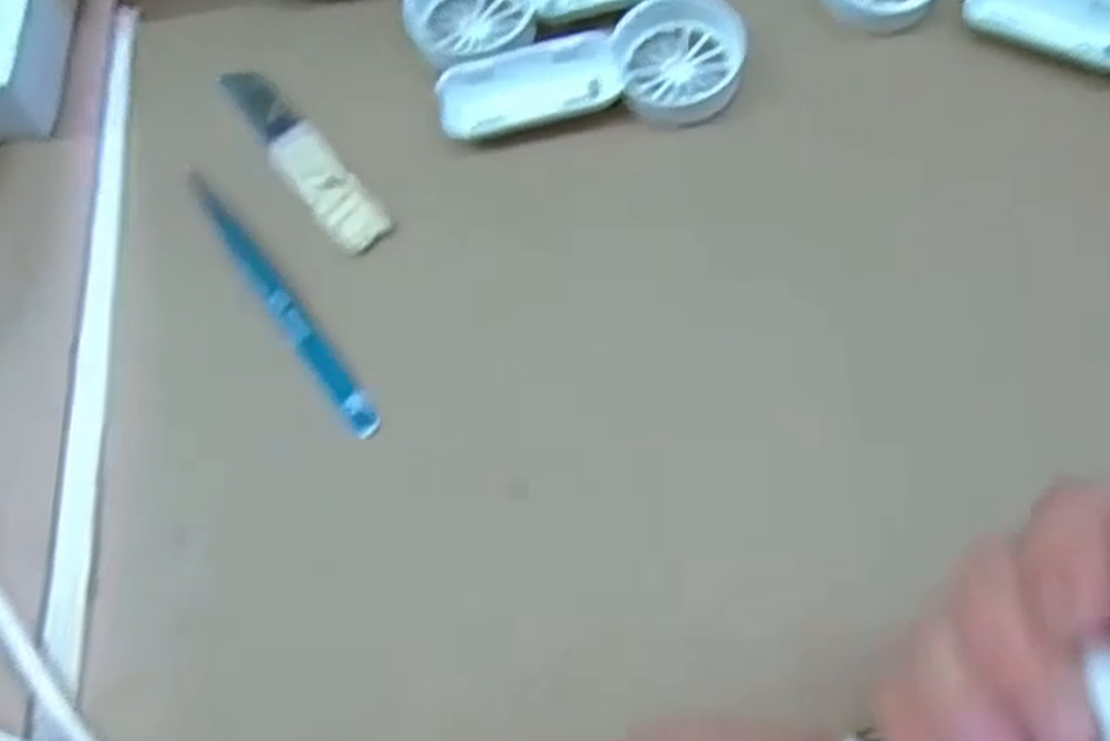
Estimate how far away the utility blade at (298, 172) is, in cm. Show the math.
Edge pixels: (231, 72), (375, 245)
Actual size ≈ 8.3 cm
Size in pixels = √((375 - 231)² + (245 - 72)²) = 225 px
Focal length ≈ 1040 px
Distance = focal length × actual size / size in pixels = 1040 × 8.3 / 225 = 38.4 cm
